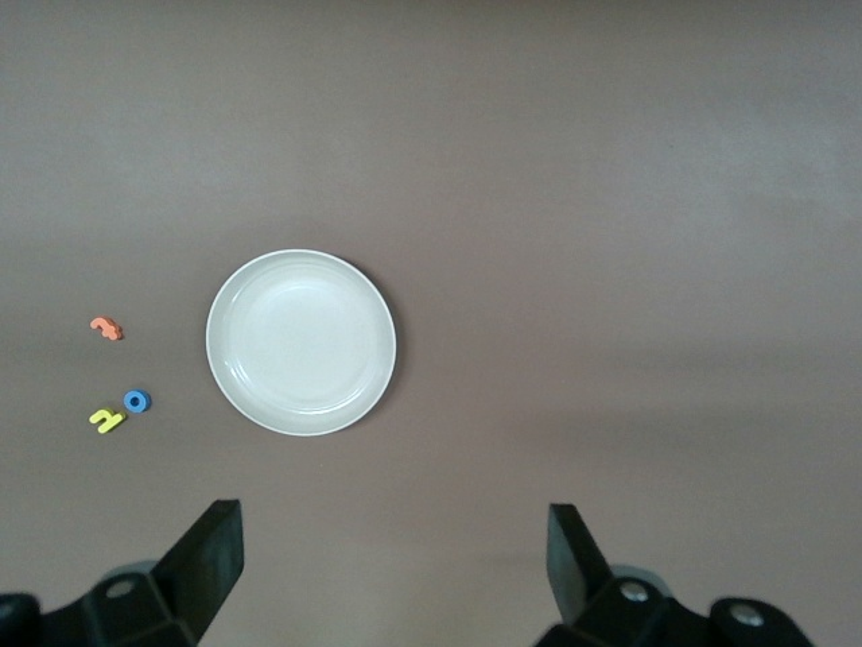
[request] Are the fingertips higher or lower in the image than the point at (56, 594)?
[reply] Higher
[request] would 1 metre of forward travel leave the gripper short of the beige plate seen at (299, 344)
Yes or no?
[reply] No
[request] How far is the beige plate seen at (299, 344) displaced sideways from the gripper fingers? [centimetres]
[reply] Left: 13.1 centimetres
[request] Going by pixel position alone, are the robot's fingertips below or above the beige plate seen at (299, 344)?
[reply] Below
